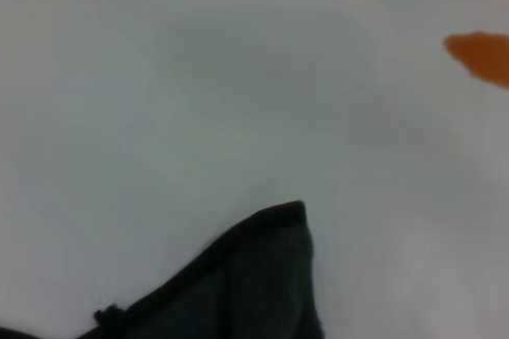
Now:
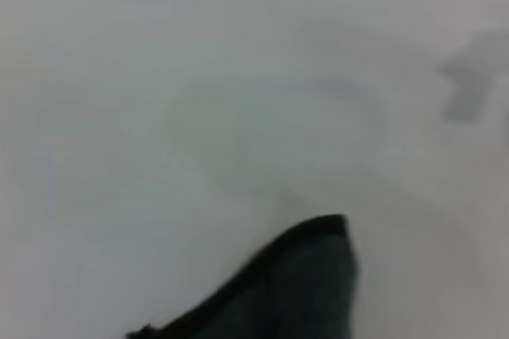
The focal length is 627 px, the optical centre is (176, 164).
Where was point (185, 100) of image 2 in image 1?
out of view
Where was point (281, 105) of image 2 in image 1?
out of view
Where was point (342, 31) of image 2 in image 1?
out of view
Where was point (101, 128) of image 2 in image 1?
out of view
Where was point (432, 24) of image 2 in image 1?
out of view
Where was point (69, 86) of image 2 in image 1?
out of view
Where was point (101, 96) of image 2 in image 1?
out of view
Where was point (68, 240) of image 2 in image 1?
out of view
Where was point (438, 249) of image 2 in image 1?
out of view
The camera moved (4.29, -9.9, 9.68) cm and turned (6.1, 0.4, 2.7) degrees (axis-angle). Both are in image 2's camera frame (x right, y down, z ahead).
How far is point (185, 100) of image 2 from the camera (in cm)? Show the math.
In image 1: out of view, so can't triangulate
Depth by eye ≈ 28.6 cm
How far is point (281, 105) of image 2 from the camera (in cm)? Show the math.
In image 1: out of view, so can't triangulate
Depth by eye ≈ 28.8 cm
